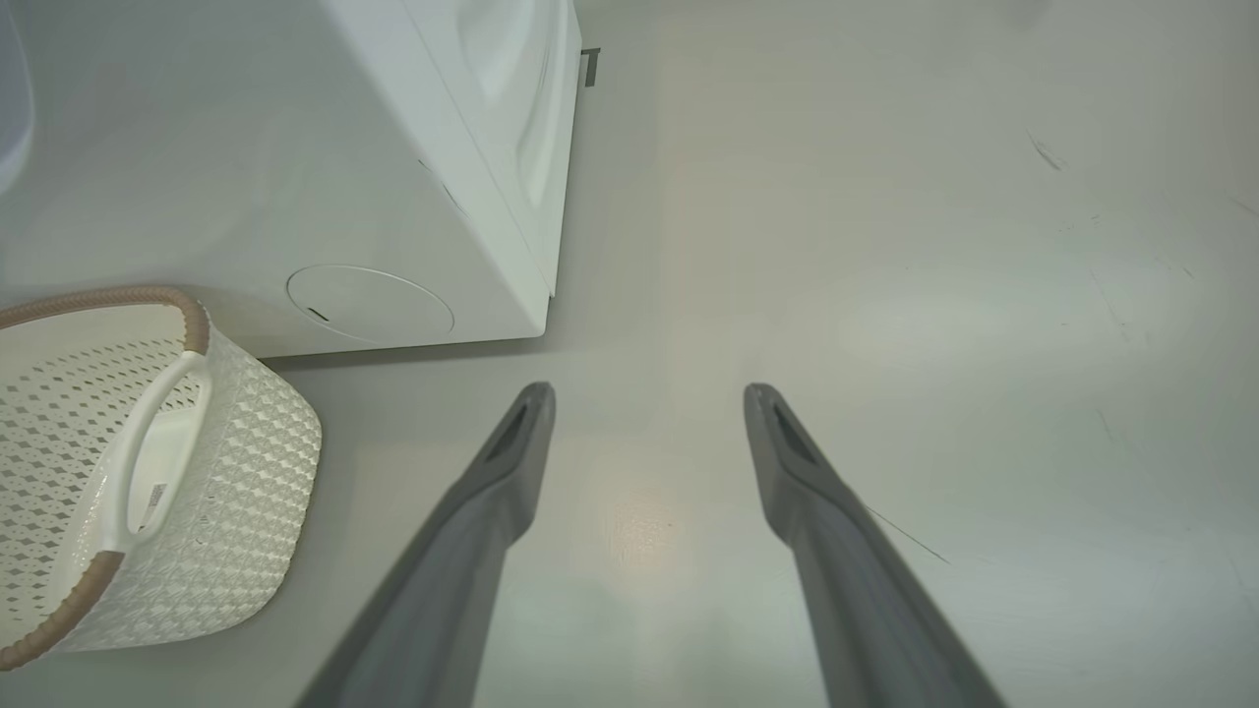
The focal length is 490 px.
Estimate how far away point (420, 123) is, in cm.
24.1
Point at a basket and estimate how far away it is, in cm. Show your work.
Position in the image: (246, 463)
Edges: (161, 288), (161, 642)
Span in pixels = 642 − 288 = 354 px
Physical span ≈ 23.2 cm
Distance from the camera = focal length × physical span / span in pixels = 490 × 23.2 / 354 = 32.1 cm
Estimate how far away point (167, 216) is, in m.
0.27
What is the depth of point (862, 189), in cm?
46.8
